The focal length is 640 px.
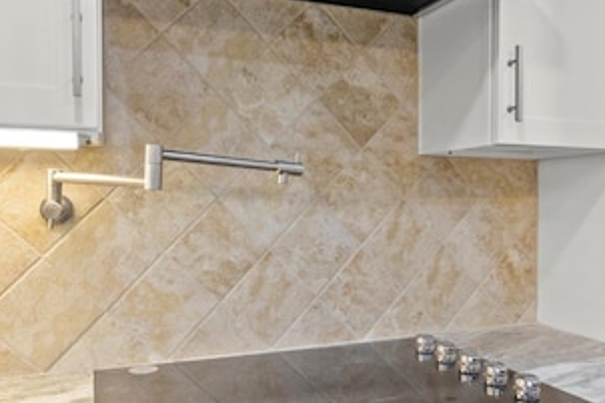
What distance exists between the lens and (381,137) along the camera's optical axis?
161 centimetres

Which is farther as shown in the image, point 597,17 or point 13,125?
point 597,17

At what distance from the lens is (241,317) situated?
1.48 m

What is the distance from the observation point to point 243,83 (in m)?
1.49

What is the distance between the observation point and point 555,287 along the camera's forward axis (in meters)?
1.73

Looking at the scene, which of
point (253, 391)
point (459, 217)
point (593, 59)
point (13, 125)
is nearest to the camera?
point (13, 125)

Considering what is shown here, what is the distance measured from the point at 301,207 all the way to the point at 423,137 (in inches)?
14.6

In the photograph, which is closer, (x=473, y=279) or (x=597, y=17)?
(x=597, y=17)

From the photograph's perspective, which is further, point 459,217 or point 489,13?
point 459,217

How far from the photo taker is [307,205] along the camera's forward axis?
1545mm

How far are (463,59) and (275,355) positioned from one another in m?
0.81

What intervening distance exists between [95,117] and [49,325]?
0.52 m

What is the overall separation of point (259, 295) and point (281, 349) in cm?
14

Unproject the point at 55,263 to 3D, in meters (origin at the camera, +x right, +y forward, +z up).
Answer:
(-0.51, 1.34, -0.13)

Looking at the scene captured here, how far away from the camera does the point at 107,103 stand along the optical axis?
138 cm

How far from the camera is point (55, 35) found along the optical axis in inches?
40.7

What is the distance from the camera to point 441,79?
1554 millimetres

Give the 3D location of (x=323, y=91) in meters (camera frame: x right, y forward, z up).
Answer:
(0.05, 1.56, 0.27)

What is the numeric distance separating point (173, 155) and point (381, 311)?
680mm

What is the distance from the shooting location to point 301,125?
5.06ft

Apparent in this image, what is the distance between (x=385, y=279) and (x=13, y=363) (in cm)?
86

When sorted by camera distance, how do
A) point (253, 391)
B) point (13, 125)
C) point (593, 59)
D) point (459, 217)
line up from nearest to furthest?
point (13, 125) → point (253, 391) → point (593, 59) → point (459, 217)

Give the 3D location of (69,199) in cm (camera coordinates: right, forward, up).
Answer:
(-48, 135, 0)
